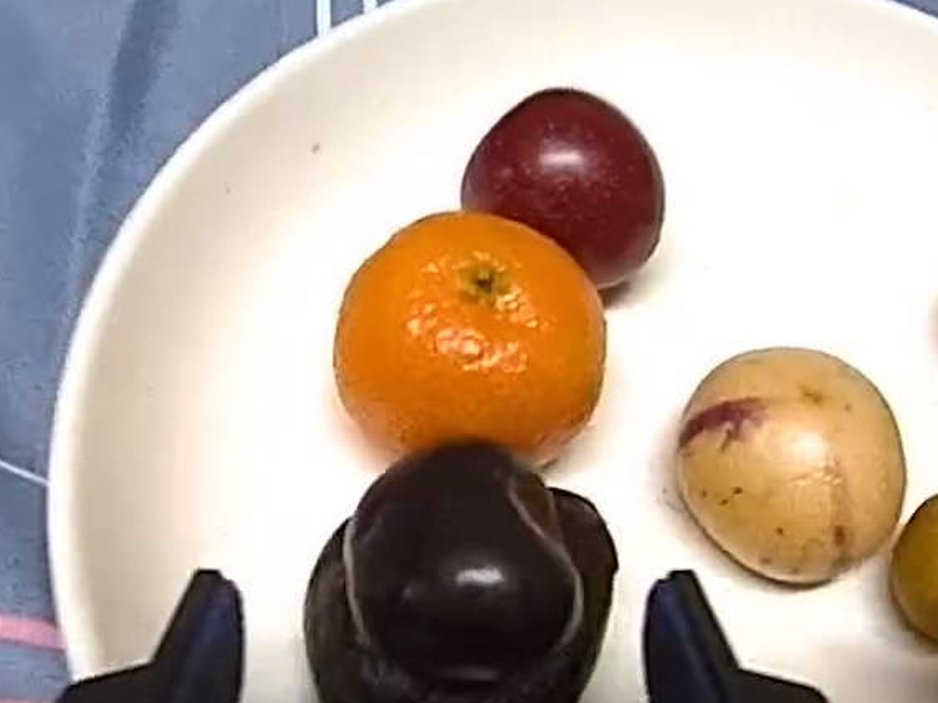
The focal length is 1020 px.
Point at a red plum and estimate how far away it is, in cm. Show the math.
Pixel: (563, 184)
Opposite edges: (491, 127), (660, 230)
Apparent size = sqrt((660 - 491)**2 + (230 - 127)**2) = 198 px
Real size ~ 3.7 cm
Distance = focal length * real size / apparent size = 1020 * 3.7 / 198 = 19.1 cm
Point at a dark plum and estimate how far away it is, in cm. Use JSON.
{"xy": [455, 588], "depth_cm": 11.4}
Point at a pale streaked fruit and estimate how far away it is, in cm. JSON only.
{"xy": [788, 467], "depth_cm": 15.1}
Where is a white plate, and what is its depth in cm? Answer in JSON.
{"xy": [272, 207], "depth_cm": 19.9}
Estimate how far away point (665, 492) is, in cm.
17.8
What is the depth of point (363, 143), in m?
0.214
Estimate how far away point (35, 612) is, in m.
0.148
